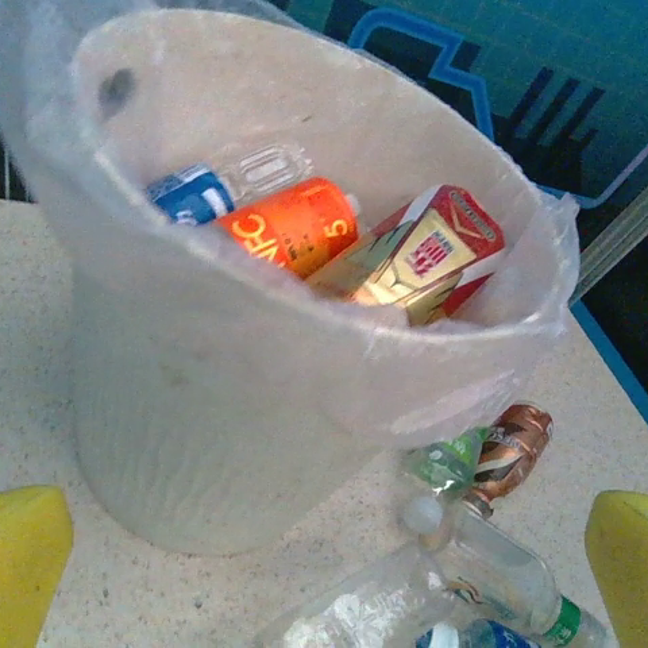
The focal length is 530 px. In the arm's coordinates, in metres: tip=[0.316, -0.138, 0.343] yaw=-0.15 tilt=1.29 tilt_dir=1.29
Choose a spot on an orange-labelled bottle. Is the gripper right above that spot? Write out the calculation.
Orange-labelled bottle: at (292, 228)
Spot straight below the gripper: below the image
Offset right in the image: about 0.013 m
Offset up in the image: about 0.205 m
Image right, in the arm's axes = (cos(yaw), sin(yaw)) = (cos(-0.15), sin(-0.15)) = (0.989, -0.149)
Image up, in the arm's axes = (-sin(yaw), cos(yaw)) = (0.149, 0.989)
Move = offset right * image right + offset up * image up = 0.013 * (0.989, -0.149) + 0.205 * (0.149, 0.989) = (0.043, 0.201) m
Goal = tip + move = (0.316, -0.138) + (0.043, 0.201) = (0.359, 0.063) m
Length of the move = sqrt(0.043^2 + 0.201^2) = 0.206 m
Lined up (within 0.02 m)? 0.206 >= 0.02, so no
